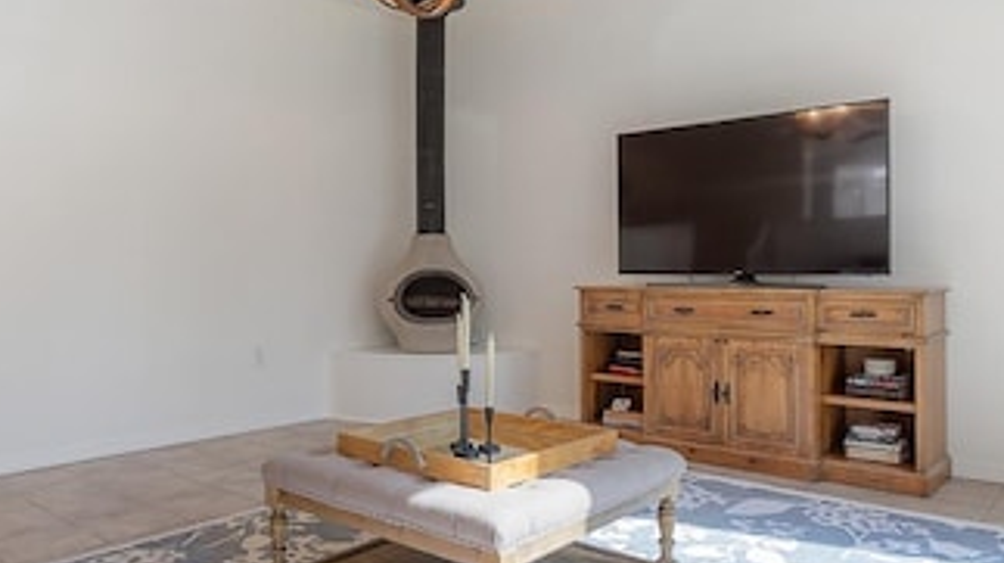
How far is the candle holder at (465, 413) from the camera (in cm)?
244.5
